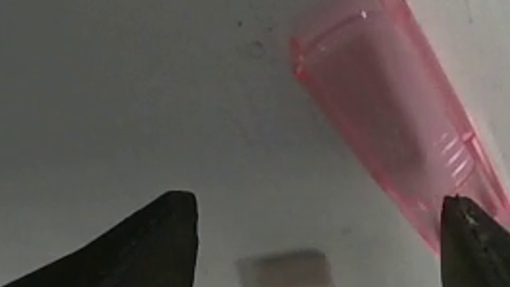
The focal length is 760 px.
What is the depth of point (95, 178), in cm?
17.7
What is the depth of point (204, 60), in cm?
16.3
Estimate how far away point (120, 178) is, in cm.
17.7
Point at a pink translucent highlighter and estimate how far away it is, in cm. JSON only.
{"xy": [366, 64], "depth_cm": 16.0}
